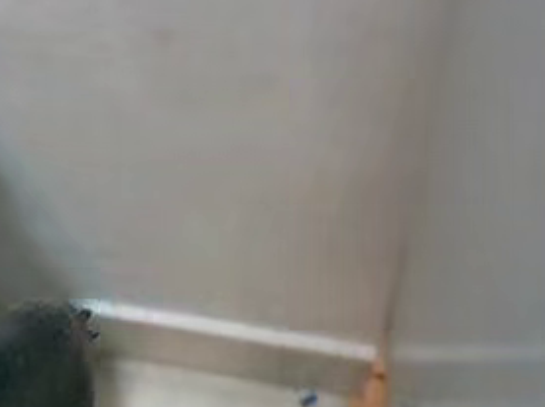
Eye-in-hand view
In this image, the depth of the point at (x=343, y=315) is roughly thirty-four inches.
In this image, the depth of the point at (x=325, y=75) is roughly twenty-seven inches.
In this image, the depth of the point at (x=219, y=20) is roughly twenty-six inches.
